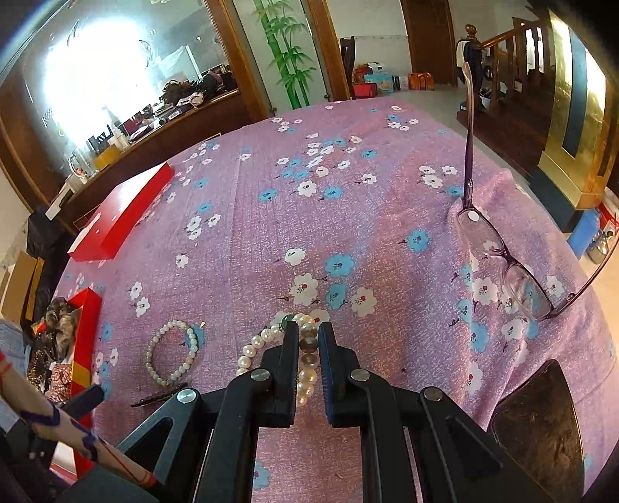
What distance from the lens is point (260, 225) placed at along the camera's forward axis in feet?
0.795

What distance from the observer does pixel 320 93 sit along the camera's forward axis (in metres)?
0.653

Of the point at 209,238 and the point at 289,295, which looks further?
the point at 209,238

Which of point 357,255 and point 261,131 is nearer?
point 357,255

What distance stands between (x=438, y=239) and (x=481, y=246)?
0.041m

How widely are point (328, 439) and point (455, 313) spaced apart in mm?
115

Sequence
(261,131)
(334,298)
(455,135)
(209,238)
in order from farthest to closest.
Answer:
(261,131) → (455,135) → (209,238) → (334,298)

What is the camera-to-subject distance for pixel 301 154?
12.53 inches

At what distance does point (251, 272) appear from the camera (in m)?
0.204

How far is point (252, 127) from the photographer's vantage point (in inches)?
18.32

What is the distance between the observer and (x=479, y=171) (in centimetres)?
21.6

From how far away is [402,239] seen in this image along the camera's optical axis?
0.187 meters

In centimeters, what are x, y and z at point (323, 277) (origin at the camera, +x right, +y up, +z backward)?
(1.4, -0.8, -18.4)

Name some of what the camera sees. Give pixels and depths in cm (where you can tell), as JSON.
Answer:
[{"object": "purple flowered cloth", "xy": [309, 193], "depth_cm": 25.4}, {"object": "green bead", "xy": [288, 320]}]

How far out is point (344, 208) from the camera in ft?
0.742

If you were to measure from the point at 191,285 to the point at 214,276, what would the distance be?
2.8 cm

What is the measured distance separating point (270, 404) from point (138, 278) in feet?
0.894

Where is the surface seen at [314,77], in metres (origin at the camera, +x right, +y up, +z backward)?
(0.031, 0.630, -0.603)
